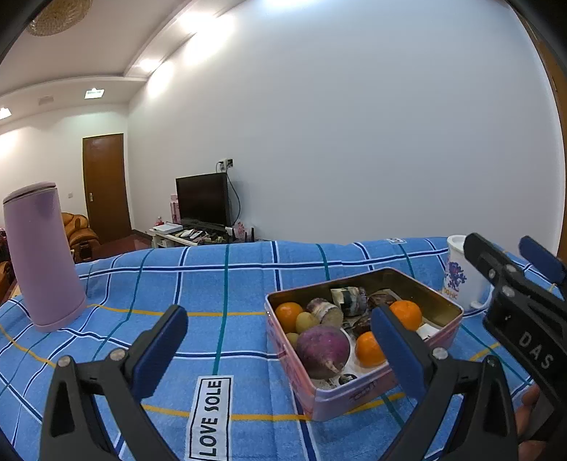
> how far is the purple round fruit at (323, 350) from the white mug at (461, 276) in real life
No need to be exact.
The straight-line distance between the white mug at (461, 276) and the purple round fruit at (323, 350) is 243 millimetres.
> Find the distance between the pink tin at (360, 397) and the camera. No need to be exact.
From the viewpoint of this photo, the pink tin at (360, 397) is 134 millimetres away.
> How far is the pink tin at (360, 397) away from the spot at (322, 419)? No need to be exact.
The pink tin at (360, 397) and the spot at (322, 419) sit about 36 millimetres from each other.
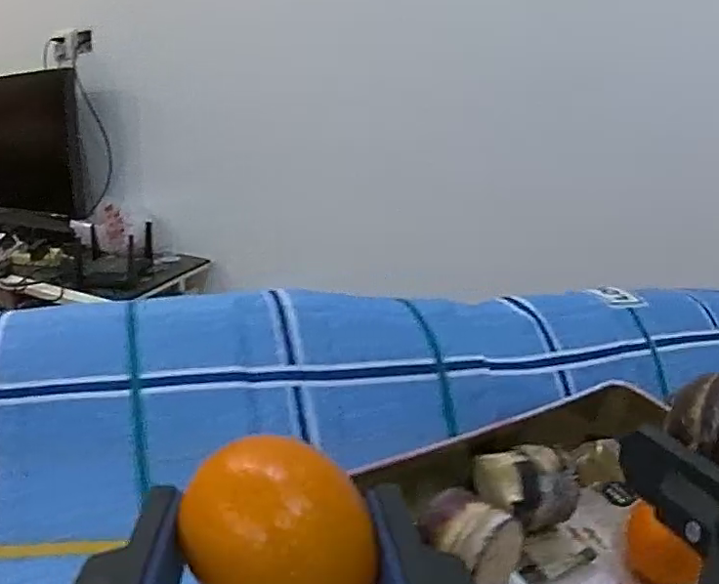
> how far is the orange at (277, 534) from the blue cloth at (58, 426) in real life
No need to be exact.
The straight-line distance between the blue cloth at (58, 426) and the orange at (277, 534) is 206 millimetres.
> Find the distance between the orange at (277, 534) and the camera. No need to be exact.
From the viewpoint of this photo, the orange at (277, 534) is 92 millimetres away.
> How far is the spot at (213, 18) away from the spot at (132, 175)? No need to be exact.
The spot at (213, 18) and the spot at (132, 175) sit about 520 millimetres from each other.
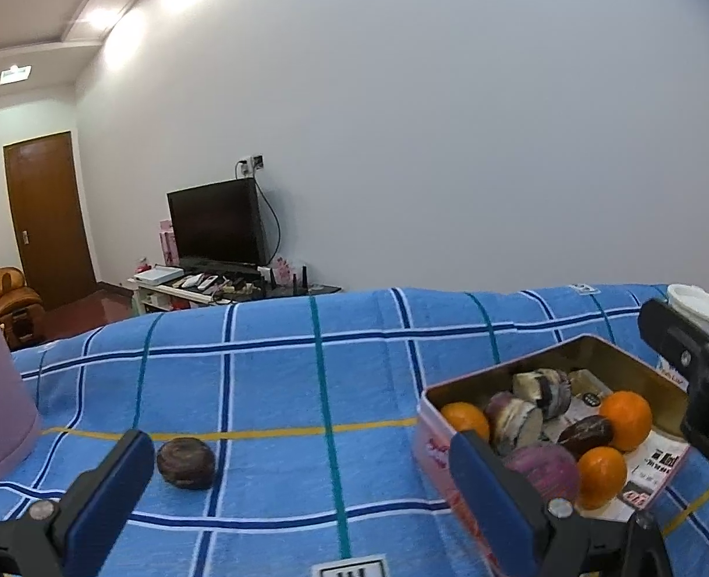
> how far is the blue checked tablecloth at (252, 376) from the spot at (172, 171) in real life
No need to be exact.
The straight-line distance between the spot at (172, 171) and the blue checked tablecloth at (252, 376) is 2363 millimetres.
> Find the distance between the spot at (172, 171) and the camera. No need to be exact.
From the viewpoint of this photo, the spot at (172, 171) is 2136 millimetres away.
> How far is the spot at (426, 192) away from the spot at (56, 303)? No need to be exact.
The spot at (426, 192) and the spot at (56, 303) sit about 4161 millimetres from each other.
